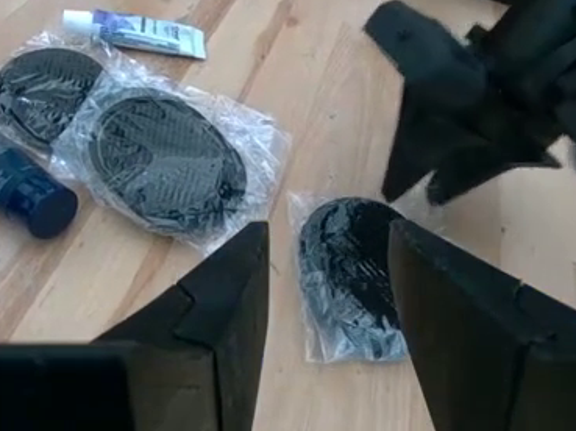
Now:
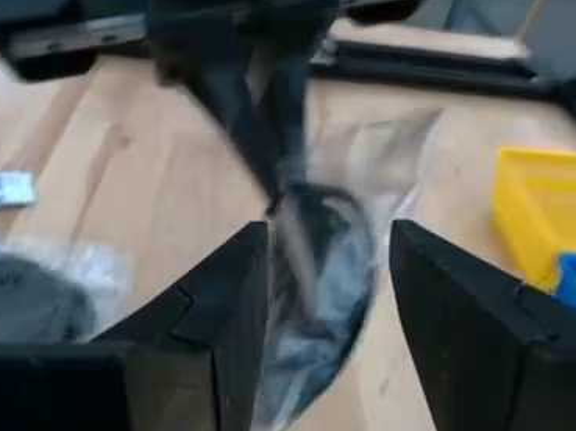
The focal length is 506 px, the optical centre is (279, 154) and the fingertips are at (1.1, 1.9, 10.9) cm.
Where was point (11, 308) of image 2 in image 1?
[178, 149]
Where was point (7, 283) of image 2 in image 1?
[177, 125]
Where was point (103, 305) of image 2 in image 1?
[258, 171]
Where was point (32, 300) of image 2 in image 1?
[196, 147]
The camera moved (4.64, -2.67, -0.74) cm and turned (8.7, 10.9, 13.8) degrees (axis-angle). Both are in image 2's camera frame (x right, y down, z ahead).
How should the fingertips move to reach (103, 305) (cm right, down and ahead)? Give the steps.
Same point in image 1: (258, 171)
Lens distortion: small
With the camera's turn undone = (258, 171) rotated by (-8.7, -10.9, -13.8) degrees = (174, 267)
Shift in x = 174 - 103 = 71 px
Pixels from centre = 174 - 279 = -105 px
Depth = (focal length * move right - pixels from centre * move ahead) / shift = (506 * 4.64 - (-105) * (-0.74)) / 71 = (2347.84 - 77.7) / 71 = 2270.14 / 71 = 32.0 cm
Right of the camera = (x - centre x) * depth / focal length = (103 - 279) * 32.0 / 506 = -11.1 cm
Down from the camera = (y - centre y) * depth / focal length = (305 - 154) * 32.0 / 506 = 9.5 cm
Offset = (right, down, depth) - fingertips = (-11.1, 9.5, 32.0) - (1.1, 1.9, 10.9) = (-12.2, 7.6, 21.1) cm
Is that point where the fingertips would close? no
